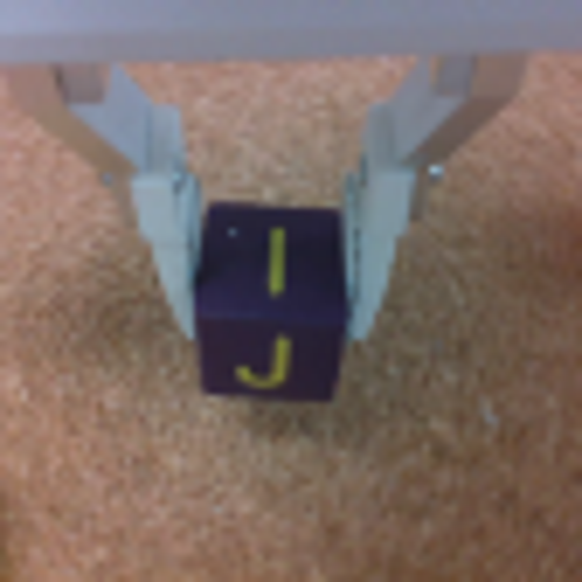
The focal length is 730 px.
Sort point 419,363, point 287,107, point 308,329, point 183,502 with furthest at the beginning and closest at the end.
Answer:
1. point 287,107
2. point 419,363
3. point 183,502
4. point 308,329

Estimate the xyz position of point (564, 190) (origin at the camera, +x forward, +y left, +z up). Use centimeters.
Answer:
(28.2, -10.2, 3.9)

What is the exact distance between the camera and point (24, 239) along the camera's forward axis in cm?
25.5

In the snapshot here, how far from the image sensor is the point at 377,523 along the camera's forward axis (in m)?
0.207

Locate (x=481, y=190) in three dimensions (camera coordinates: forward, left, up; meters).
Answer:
(0.280, -0.070, 0.039)

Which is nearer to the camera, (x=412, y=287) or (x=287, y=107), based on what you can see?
(x=412, y=287)

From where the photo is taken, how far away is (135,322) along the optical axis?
9.41 inches

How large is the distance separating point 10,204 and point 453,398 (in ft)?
0.552

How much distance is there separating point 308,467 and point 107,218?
0.116 metres

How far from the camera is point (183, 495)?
0.209m

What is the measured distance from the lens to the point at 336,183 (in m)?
0.276

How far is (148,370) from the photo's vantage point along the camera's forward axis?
0.230 m

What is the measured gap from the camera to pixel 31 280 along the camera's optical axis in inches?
9.66

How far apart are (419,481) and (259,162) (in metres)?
0.133

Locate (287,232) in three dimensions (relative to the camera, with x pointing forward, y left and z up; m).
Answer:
(0.183, 0.003, 0.015)

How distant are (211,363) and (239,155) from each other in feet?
0.386

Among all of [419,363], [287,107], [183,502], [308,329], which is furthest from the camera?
[287,107]

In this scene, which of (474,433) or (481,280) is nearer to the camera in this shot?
(474,433)

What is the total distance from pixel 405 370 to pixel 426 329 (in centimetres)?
1.8

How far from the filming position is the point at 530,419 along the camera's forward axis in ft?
0.749

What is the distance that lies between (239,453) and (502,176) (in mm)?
150

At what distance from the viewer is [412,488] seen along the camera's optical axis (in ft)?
0.700

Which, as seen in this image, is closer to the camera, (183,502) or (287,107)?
(183,502)
